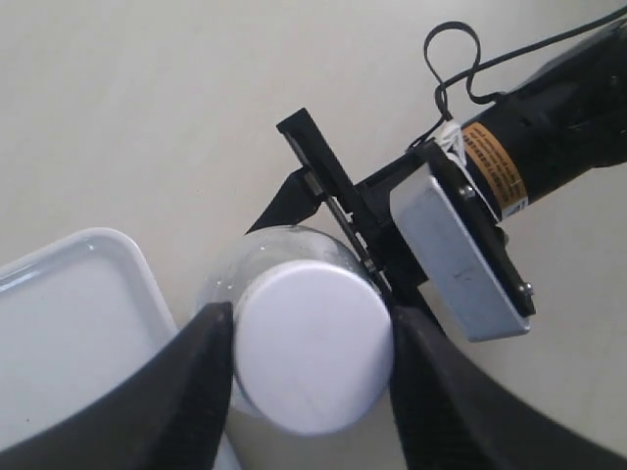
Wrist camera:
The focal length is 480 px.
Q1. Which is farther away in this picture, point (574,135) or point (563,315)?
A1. point (563,315)

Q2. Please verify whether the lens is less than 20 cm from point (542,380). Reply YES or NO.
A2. NO

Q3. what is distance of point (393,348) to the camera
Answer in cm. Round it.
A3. 11

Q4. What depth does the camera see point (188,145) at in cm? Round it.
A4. 35

